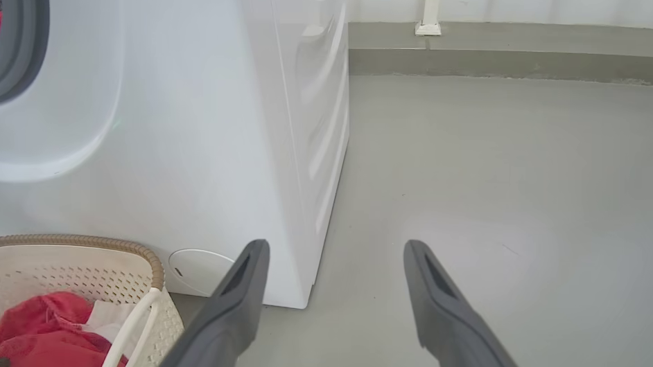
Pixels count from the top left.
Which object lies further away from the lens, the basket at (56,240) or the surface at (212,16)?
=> basket at (56,240)
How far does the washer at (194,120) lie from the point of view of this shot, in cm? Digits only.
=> 26.1
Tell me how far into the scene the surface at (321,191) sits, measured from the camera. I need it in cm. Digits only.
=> 47.4
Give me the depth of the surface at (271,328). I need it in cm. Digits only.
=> 43.2
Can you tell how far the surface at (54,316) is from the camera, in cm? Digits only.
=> 39.5
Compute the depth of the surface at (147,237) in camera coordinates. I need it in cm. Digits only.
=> 37.0
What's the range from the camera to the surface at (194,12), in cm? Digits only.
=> 21.2
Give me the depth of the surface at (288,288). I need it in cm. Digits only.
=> 39.3
